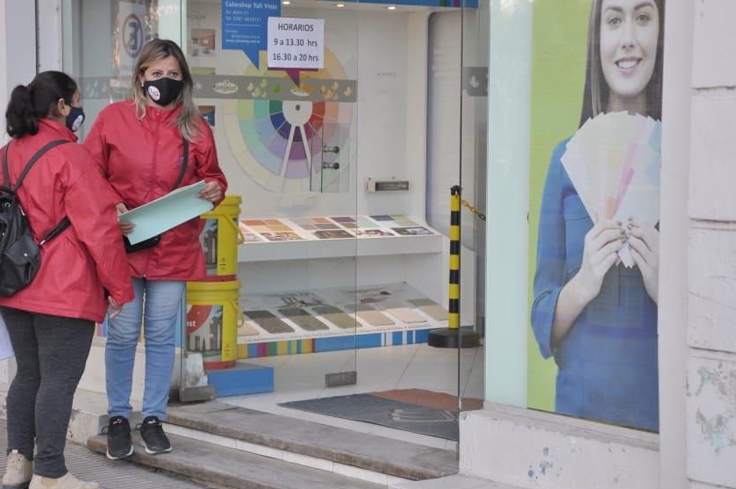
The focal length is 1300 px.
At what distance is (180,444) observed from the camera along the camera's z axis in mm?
6434

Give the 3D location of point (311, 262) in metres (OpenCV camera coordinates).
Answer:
(-0.35, 0.11, 8.07)

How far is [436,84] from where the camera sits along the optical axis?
11.3m

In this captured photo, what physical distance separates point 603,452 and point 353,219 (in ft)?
12.1

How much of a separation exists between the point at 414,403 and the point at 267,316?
1288mm

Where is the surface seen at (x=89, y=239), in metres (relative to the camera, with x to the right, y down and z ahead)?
(-1.14, -0.02, 5.27)

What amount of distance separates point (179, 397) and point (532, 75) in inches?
115

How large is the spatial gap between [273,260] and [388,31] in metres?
3.85

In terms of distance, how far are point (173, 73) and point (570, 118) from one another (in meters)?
2.01

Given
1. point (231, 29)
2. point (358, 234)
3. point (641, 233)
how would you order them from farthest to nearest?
point (358, 234)
point (231, 29)
point (641, 233)

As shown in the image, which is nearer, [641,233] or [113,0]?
[641,233]

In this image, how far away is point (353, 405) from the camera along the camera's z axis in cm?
698

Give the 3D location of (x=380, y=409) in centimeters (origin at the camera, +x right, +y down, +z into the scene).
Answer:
(6, 87, 686)

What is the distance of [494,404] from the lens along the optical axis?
17.2 feet

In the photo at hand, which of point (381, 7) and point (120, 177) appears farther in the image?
point (381, 7)

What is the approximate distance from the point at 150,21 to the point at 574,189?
3264 mm

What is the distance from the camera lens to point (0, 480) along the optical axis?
611 cm

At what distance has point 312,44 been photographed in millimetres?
7591

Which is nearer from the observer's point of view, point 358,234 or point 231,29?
point 231,29

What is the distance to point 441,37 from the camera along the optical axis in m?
11.2

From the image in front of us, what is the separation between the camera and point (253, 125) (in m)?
7.94

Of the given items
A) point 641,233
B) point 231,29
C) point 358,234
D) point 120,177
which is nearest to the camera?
point 641,233

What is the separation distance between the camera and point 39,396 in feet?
17.9
